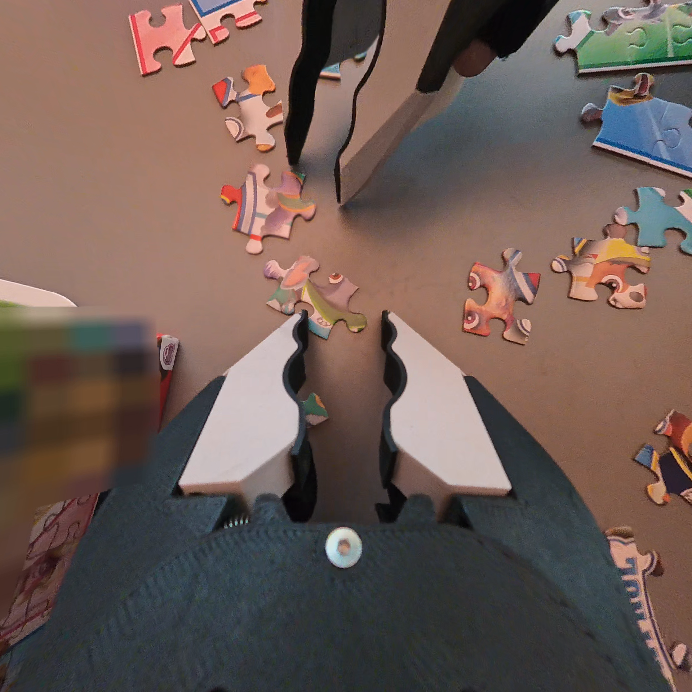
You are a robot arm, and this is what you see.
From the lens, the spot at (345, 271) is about 0.157 meters away.
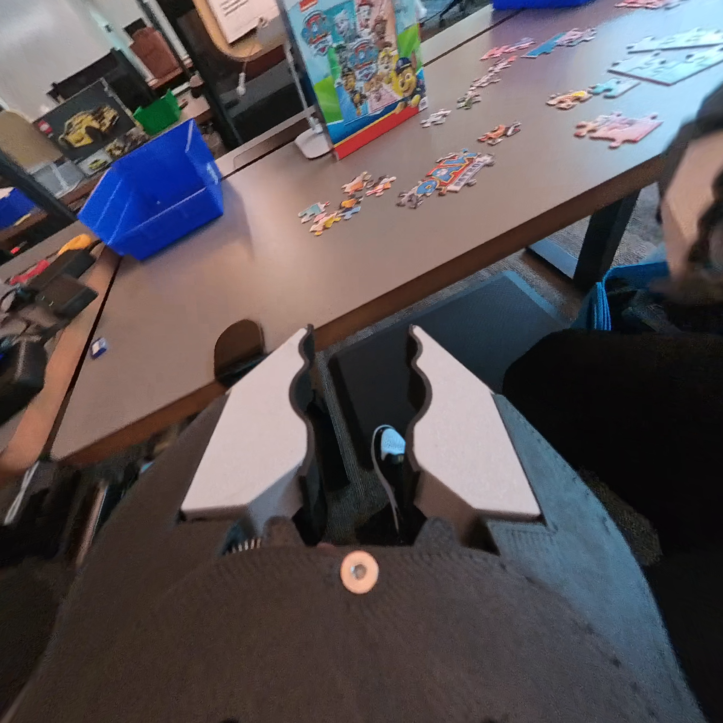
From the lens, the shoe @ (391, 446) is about 0.883 meters away.
